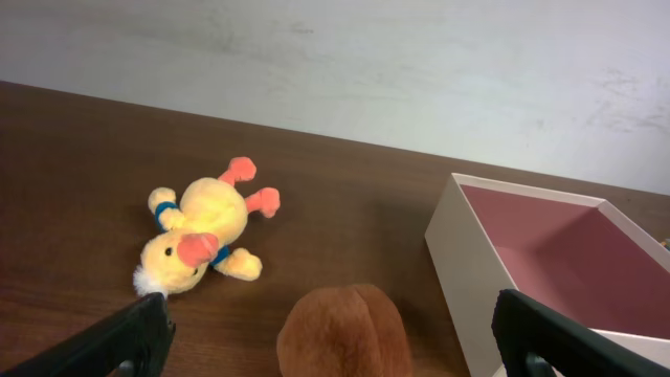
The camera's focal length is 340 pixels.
Could you estimate how far the brown plush located at x=342, y=338 is from the fingertips of the gripper in cm? No need to be exact. Leave out the unit.
11
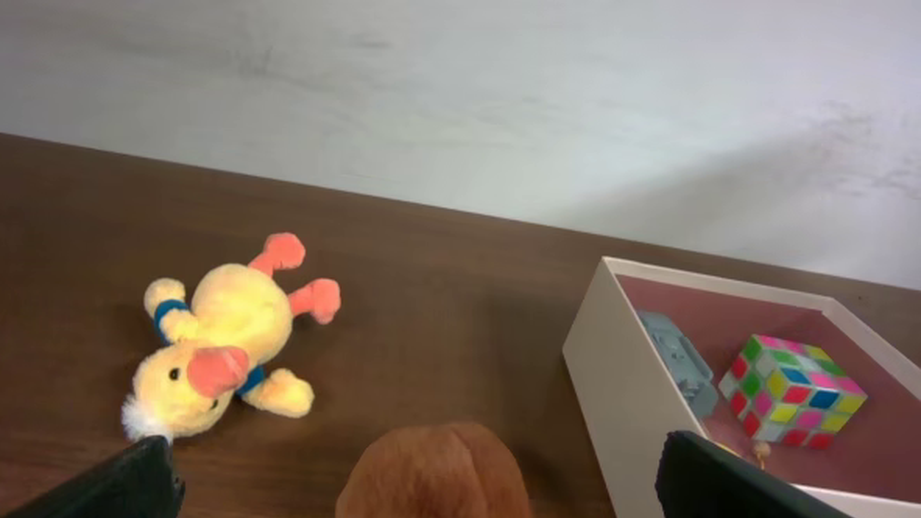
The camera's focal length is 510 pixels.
Could you estimate how far the brown plush located at x=434, y=504 is from the fingertips of the gripper in cm? No need to be exact. Leave out the unit.
10
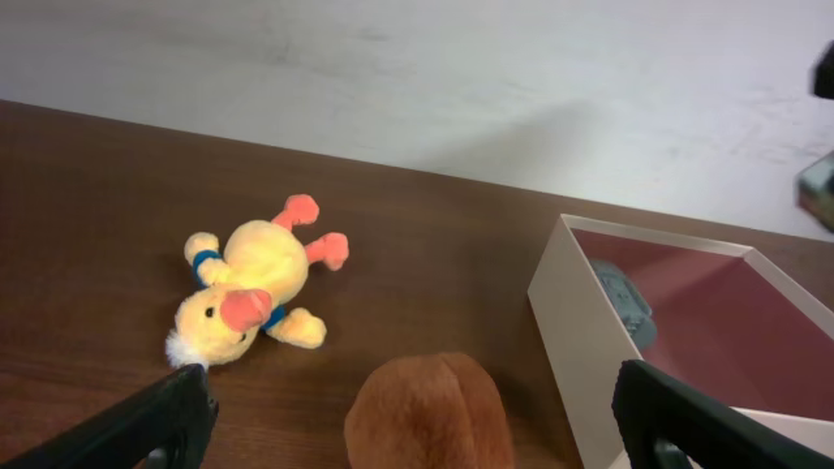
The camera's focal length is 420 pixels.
Could you estimate how far the brown plush located at x=426, y=418 is from the fingertips of the gripper in cm? No need to be exact. Leave out the unit.
11
